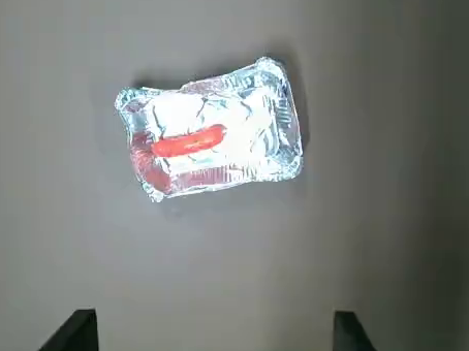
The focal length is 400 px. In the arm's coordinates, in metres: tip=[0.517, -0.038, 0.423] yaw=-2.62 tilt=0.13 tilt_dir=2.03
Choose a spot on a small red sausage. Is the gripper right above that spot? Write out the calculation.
Small red sausage: at (204, 139)
Spot straight below the gripper: (240, 148)
Gap right in the image ~ -0.050 m
Gap up in the image ~ 0.013 m
Image right, in the arm's axes = (cos(yaw), sin(yaw)) = (cos(-2.62), sin(-2.62)) = (-0.867, -0.498)
Image up, in the arm's axes = (-sin(yaw), cos(yaw)) = (0.498, -0.867)
Move = gap right * image right + gap up * image up = -0.050 * (-0.867, -0.498) + 0.013 * (0.498, -0.867) = (0.050, 0.014) m
Goal = tip + move = (0.517, -0.038) + (0.050, 0.014) = (0.567, -0.024) m
Distance to move = sqrt(0.050**2 + 0.014**2) = 0.052 m
Lined up (within 0.02 m)? 0.052 >= 0.02, so no
